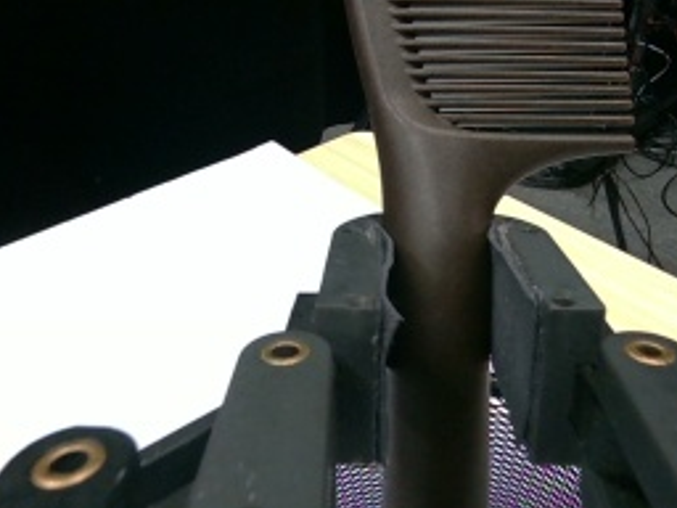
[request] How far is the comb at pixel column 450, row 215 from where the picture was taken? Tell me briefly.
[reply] 9.4 centimetres.
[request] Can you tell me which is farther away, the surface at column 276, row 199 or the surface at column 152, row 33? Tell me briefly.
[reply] The surface at column 152, row 33 is more distant.
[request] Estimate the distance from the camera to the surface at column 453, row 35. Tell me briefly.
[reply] I'd say 9.7 centimetres.
